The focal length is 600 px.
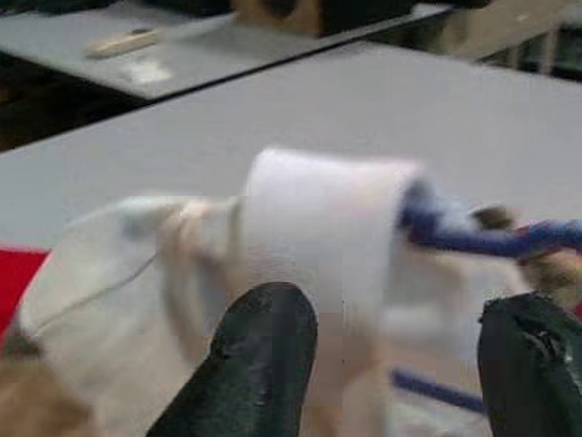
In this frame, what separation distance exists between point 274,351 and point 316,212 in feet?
0.172

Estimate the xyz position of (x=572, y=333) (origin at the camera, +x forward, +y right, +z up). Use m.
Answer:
(0.074, 0.037, -0.015)

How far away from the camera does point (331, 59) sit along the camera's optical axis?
0.886 metres

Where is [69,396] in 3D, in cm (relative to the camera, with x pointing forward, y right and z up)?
(15.2, -5.5, -4.5)

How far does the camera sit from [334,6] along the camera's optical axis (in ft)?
3.158

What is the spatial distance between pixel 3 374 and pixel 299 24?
0.905m

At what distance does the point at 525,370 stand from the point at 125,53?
3.139 feet

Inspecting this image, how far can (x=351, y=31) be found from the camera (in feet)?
3.257

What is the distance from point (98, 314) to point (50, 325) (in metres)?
0.011

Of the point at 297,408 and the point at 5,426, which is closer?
the point at 297,408

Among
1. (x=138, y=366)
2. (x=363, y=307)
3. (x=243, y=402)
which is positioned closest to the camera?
(x=243, y=402)

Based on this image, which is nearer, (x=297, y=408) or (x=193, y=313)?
(x=297, y=408)

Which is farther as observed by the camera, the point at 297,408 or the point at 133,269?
the point at 133,269

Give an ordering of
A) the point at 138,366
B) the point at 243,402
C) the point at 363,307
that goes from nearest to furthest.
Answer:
the point at 243,402, the point at 363,307, the point at 138,366

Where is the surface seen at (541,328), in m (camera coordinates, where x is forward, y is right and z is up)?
(0.076, 0.034, -0.015)

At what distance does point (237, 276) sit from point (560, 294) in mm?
258

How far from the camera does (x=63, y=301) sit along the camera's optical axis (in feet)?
0.505

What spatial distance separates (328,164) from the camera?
0.133 metres

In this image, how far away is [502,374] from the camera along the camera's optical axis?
8.4cm

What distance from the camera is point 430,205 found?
0.418 ft

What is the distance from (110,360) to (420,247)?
3.23 inches

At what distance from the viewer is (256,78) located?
83.7cm

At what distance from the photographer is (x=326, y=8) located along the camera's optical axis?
0.952m
